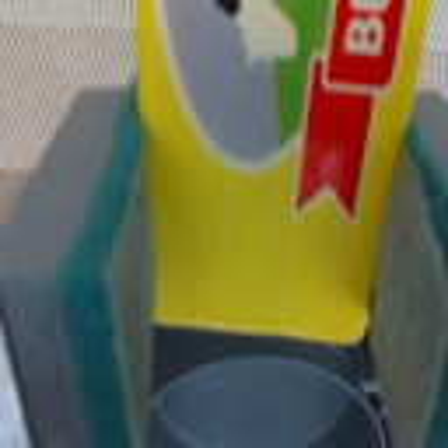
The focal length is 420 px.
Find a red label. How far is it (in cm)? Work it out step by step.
Location: (365, 33)
Edges: (335, 38), (398, 46)
Apparent size = sqrt((398 - 335)**2 + (46 - 38)**2) = 64 px
Actual size ~ 1.0 cm
Depth = focal length * actual size / apparent size = 420 * 1.0 / 64 = 6.6 cm
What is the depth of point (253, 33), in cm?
6.9
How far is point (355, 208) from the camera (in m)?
0.079
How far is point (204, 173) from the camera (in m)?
0.077
